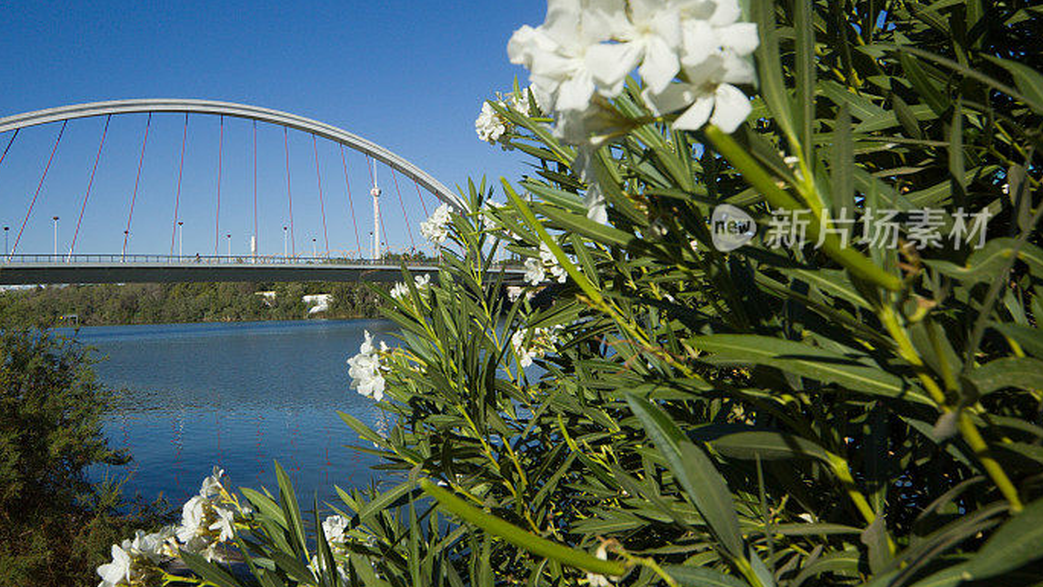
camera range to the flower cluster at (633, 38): 36 centimeters
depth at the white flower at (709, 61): 34 centimeters
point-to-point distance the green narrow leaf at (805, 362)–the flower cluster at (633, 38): 21 centimeters
